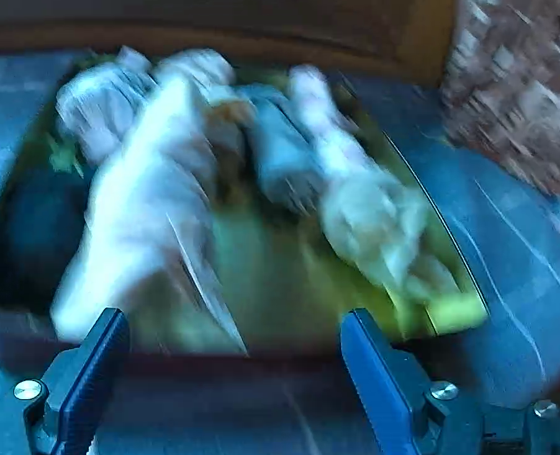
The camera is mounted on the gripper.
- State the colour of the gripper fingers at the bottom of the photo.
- The gripper fingers are black or very dark, with a bluish sheen.
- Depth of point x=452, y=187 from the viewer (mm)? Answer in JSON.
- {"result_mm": 374}
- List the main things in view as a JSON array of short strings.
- ["yellow-green tray", "rolled or bundled cloths", "dark blue surface with light lines", "brown wooden edge", "patterned fabric", "two gripper fingers"]
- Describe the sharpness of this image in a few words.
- Blurry, with visible motion blur.
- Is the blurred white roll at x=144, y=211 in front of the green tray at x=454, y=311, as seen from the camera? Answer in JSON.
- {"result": true}
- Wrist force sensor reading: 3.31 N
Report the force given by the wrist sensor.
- The wrist force sensor reads 3.31 N.
